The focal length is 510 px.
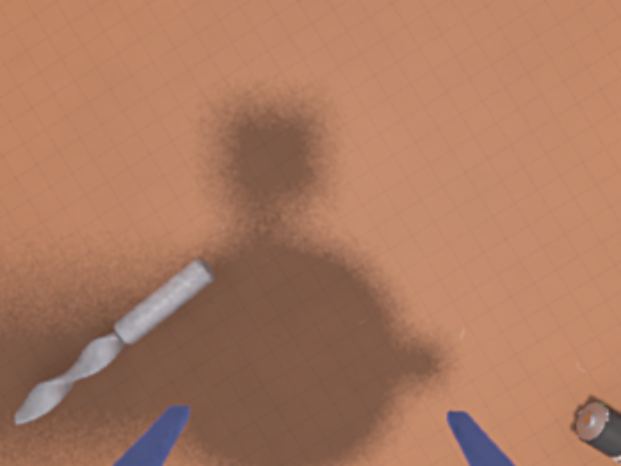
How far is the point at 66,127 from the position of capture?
17.5cm

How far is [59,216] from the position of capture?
17.7cm

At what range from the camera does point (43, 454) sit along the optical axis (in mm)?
184

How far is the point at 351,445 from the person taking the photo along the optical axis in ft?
0.59

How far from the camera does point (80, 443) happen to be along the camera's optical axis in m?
0.18

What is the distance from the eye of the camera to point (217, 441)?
18.2 cm

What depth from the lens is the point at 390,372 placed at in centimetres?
17.8

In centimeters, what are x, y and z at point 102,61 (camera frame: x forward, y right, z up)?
(17.3, -7.2, 6.0)

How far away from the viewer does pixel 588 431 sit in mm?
169

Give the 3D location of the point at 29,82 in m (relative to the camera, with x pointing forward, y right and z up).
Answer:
(0.174, -0.098, 0.052)

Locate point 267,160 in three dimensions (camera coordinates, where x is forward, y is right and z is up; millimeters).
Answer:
(174, -15, 25)

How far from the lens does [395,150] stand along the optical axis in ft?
0.57
